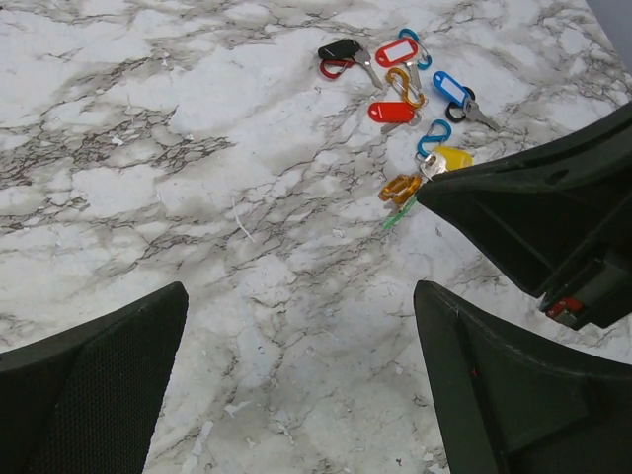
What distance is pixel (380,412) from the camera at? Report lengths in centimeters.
29.8 centimeters.
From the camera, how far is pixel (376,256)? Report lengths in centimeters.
33.6 centimeters.
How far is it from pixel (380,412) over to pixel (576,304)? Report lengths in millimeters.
183 millimeters.
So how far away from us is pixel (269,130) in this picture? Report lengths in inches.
13.5 inches.
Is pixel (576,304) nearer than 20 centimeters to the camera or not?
Yep.
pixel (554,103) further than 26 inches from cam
Nope.
